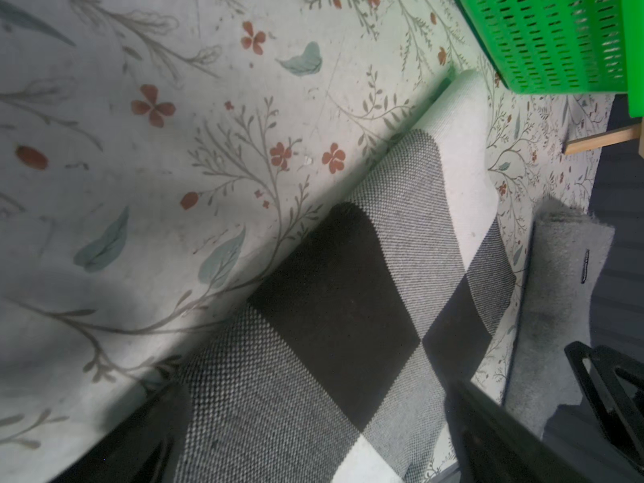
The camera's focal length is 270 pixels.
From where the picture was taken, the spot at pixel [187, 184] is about 11.5 centimetres away.
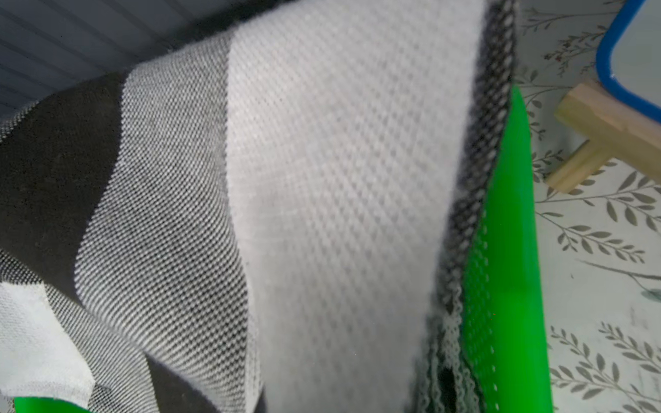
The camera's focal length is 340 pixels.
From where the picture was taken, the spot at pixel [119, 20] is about 32.9 centimetres away.
